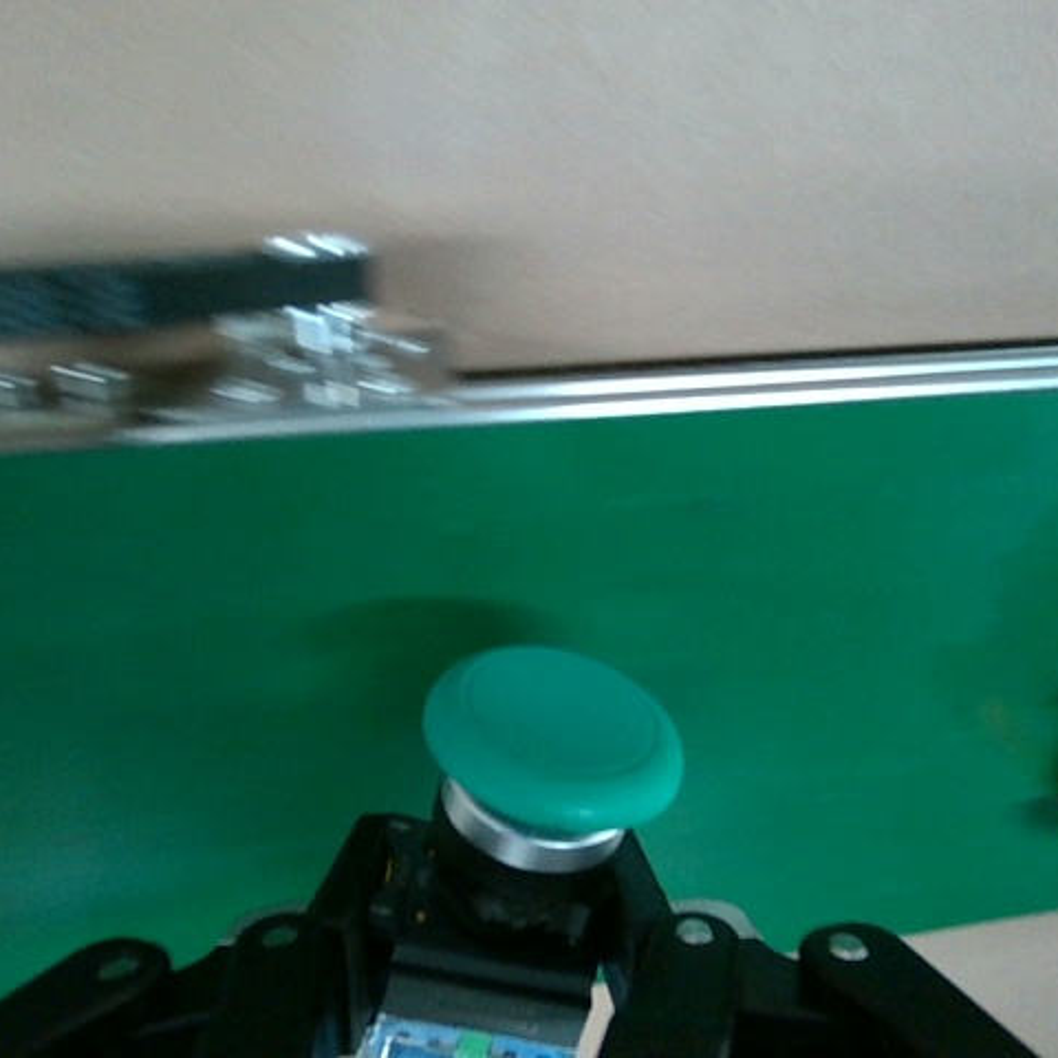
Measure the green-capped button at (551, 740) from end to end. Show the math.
Actual size ≈ 3.9 cm
Opposite edges: (425, 709), (680, 772)
Size in pixels = √((680 - 425)² + (772 - 709)²) = 263 px
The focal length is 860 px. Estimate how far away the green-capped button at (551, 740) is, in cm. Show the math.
Distance from the camera = focal length × actual size / size in pixels = 860 × 3.9 / 263 = 12.8 cm
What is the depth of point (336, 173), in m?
0.193
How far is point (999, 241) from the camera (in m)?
0.224
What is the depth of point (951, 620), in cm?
18.9
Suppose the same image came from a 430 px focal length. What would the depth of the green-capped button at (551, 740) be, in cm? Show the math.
Distance from the camera = focal length × actual size / size in pixels = 430 × 3.9 / 263 = 6.4 cm
